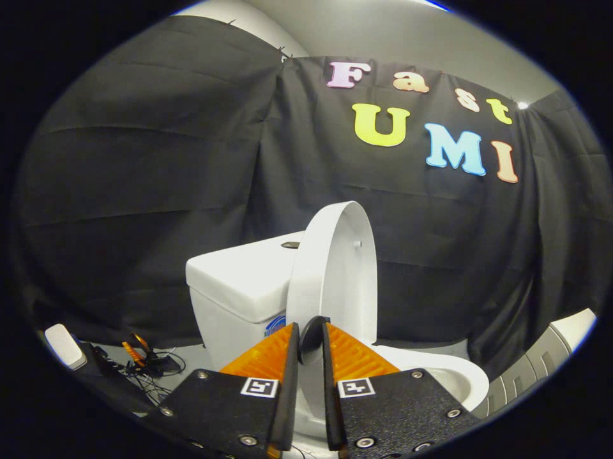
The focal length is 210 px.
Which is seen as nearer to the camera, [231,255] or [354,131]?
[231,255]

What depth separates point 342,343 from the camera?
10.6 centimetres

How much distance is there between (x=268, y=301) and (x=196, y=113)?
3.099ft

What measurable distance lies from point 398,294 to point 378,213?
0.490m

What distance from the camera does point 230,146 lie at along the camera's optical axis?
880mm

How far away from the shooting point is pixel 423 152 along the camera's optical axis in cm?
90.8

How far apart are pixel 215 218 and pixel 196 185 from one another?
0.195 meters

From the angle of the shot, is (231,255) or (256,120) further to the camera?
(256,120)

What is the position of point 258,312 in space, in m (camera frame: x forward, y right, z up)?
(0.162, -0.042, -0.080)

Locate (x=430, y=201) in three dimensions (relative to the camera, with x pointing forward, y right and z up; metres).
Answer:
(0.905, 0.610, 0.169)

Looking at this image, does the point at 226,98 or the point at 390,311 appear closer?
the point at 226,98

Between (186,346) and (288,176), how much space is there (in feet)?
3.435

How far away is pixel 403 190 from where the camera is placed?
3.068ft

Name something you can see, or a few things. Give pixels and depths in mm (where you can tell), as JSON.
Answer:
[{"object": "white tank", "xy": [241, 280], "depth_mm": 177}, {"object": "dark flush button", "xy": [290, 245]}, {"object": "white toilet lid", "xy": [336, 268]}]

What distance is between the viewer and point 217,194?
0.870 meters

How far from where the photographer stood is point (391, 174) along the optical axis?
0.947 meters

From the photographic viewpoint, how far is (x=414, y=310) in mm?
929

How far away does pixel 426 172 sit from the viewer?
906 millimetres
